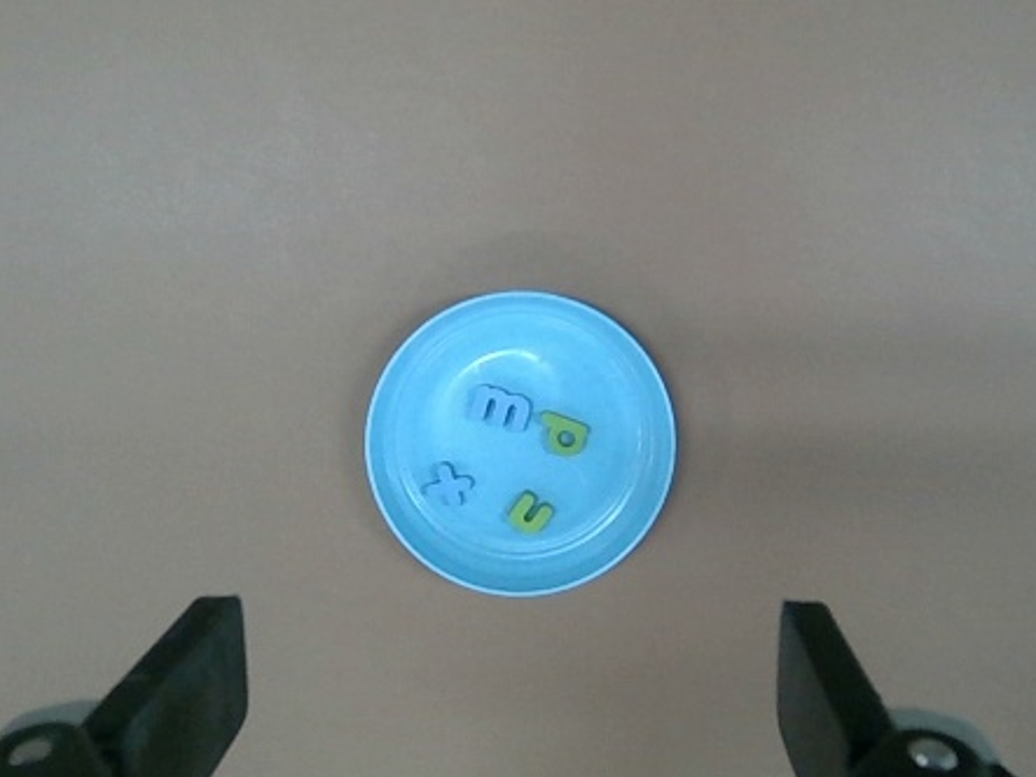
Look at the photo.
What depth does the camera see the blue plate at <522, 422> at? 60.4 cm.
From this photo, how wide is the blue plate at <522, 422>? 20.0 cm.
